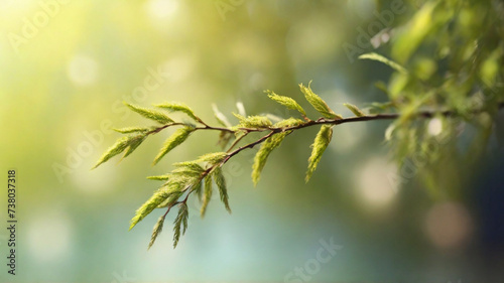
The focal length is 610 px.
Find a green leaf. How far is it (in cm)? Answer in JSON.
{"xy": [319, 148], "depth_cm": 36.7}
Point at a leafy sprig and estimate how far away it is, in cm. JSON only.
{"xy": [214, 161], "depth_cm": 37.1}
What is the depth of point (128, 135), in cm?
38.1
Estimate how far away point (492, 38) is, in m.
0.305
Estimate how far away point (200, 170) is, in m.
0.368
